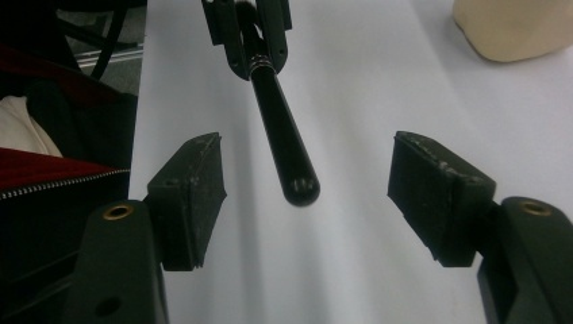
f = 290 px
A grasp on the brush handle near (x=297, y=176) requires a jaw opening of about 0.011 metres.
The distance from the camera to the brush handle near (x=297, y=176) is 0.091 metres.
